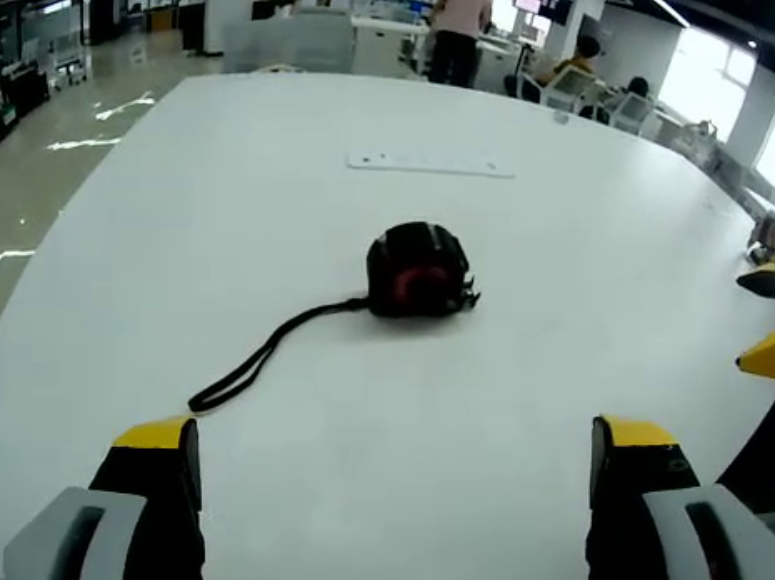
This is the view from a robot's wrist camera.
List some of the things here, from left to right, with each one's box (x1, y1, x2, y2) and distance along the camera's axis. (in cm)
- black tape measure: [188, 222, 480, 413]; 28.4 cm
- white office chair: [540, 65, 597, 113]; 277.9 cm
- white office chair: [610, 92, 655, 135]; 310.0 cm

